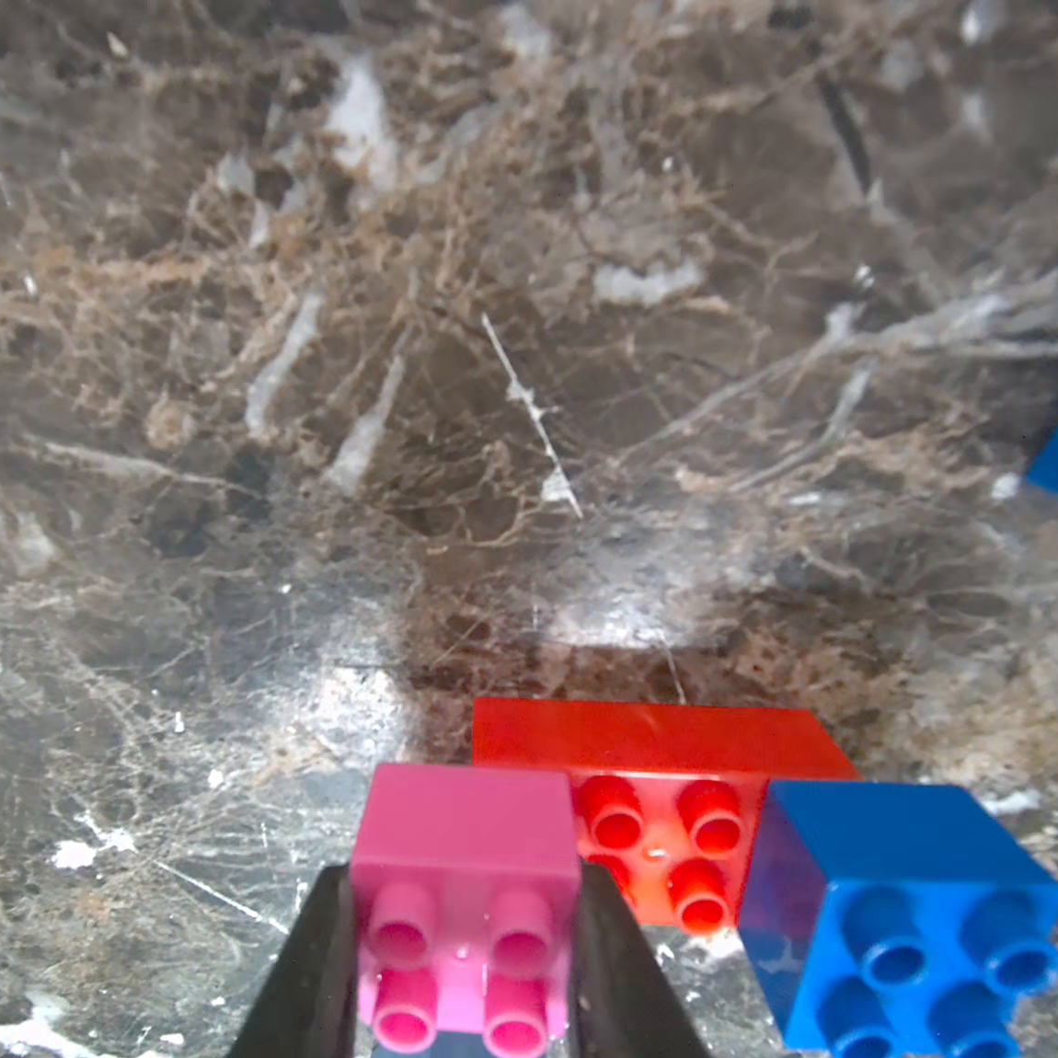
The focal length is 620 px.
Suppose two copies of the small blue brick located at (900, 914) slid sideways at the same speed in opposite directions. Which way, left or right, is the one that exits the photo last going? left
Would a gripper nudging the small blue brick located at (900, 914) straight to the image's vertical midline push it left or right? left
